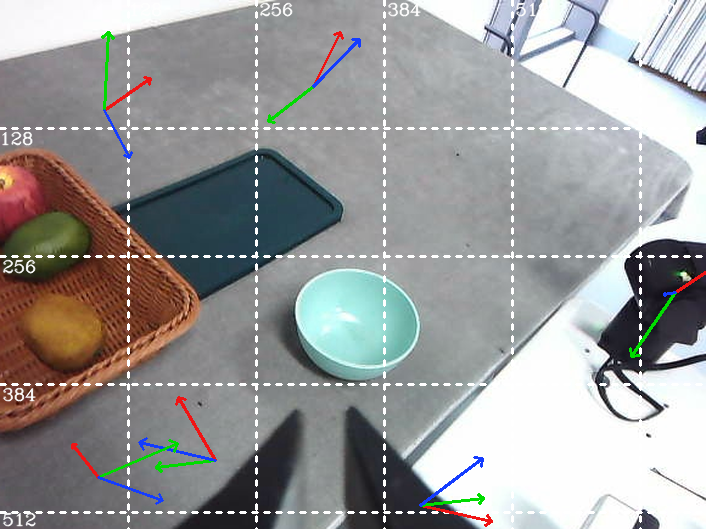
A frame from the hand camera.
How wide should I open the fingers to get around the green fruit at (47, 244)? 0.054 m
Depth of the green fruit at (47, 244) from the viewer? 0.515 m
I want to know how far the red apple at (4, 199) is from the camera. 0.519 m
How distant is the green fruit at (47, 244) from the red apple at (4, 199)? 0.059 m
